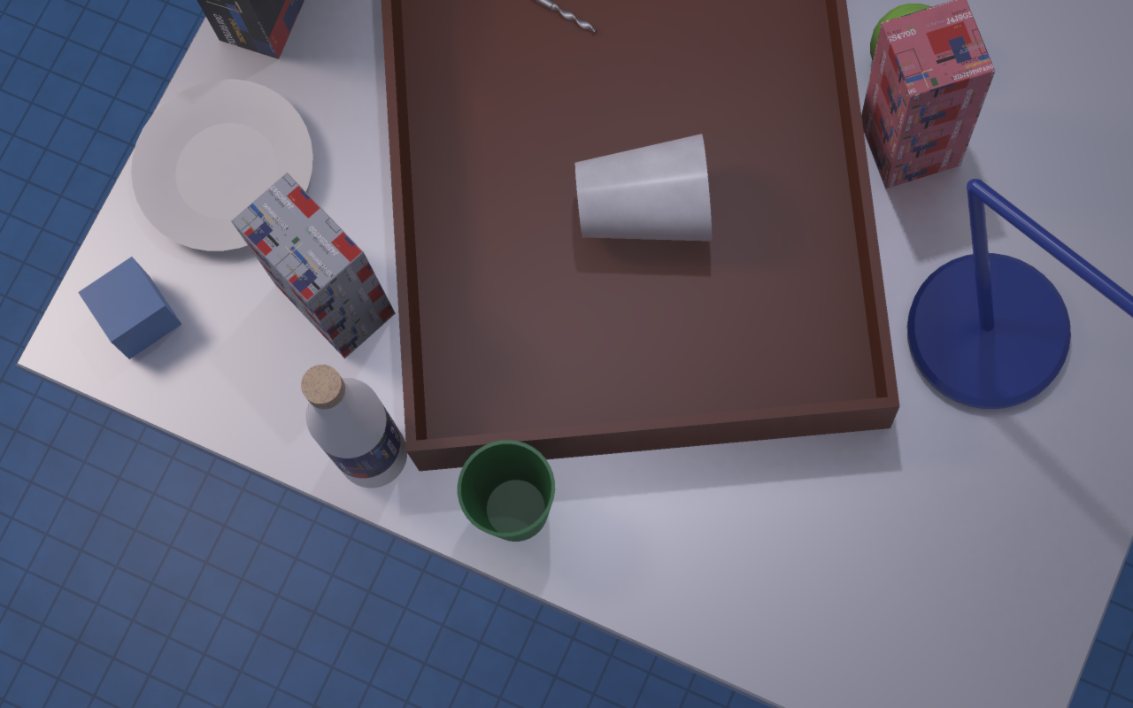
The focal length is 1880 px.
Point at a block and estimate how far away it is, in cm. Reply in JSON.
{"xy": [129, 308], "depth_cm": 159.7}
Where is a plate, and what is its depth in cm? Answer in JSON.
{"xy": [216, 159], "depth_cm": 168.4}
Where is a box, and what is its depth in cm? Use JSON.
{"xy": [925, 91], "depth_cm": 144.9}
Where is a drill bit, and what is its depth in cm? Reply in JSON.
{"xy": [566, 14], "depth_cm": 169.6}
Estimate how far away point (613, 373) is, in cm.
160.7
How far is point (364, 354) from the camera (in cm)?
163.0
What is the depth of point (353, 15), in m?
1.719
